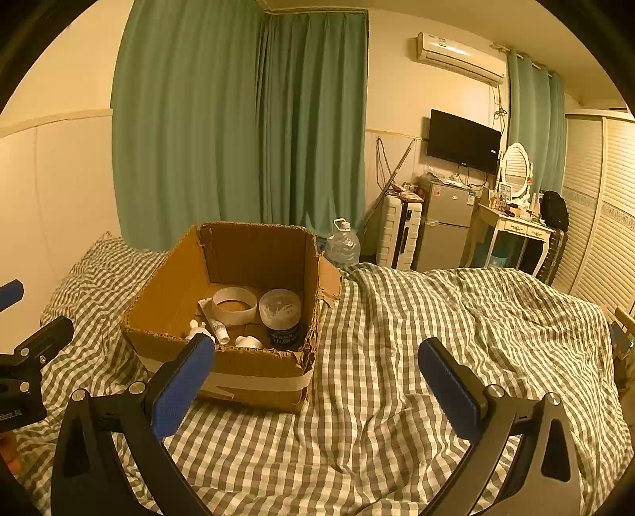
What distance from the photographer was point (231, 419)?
0.26 meters

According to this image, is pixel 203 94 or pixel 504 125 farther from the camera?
pixel 504 125

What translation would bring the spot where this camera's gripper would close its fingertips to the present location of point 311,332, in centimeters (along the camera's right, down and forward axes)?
(-0.7, 2.8, 10.5)

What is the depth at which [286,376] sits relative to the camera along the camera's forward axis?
0.740 feet

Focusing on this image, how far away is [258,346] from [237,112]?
1.74 meters

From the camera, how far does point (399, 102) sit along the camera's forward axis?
167.1cm

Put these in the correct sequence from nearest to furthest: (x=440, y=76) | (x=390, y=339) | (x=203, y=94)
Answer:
(x=390, y=339)
(x=203, y=94)
(x=440, y=76)

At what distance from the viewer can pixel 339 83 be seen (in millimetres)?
1667

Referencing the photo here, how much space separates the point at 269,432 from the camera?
25.9cm

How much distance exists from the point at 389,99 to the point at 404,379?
7.077ft

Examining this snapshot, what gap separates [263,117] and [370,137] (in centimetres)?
95.9

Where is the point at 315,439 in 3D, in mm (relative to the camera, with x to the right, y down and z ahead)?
(-4, 217, 252)

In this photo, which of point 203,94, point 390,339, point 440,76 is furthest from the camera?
point 440,76

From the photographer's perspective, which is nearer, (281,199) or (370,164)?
(370,164)

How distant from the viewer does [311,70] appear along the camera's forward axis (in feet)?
5.44

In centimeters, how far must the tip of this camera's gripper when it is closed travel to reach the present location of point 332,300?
17.1

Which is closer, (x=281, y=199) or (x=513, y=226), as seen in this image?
(x=513, y=226)

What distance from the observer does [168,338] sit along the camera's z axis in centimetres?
19.9

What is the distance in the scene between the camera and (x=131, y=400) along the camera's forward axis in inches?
2.04

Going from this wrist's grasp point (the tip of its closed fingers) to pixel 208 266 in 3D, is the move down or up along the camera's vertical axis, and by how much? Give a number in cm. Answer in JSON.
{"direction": "up", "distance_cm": 3.6}

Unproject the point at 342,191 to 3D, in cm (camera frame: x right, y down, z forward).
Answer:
(21.0, -64.4, 204.6)

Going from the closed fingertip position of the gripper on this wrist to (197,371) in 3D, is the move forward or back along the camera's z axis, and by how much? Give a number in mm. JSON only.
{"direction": "back", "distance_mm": 44}

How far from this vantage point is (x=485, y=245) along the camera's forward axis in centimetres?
178.8

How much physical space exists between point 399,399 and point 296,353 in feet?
0.60

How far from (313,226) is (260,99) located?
1.27m

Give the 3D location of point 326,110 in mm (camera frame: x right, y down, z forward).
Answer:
(74, -1328, 1782)

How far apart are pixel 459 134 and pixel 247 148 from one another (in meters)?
1.81
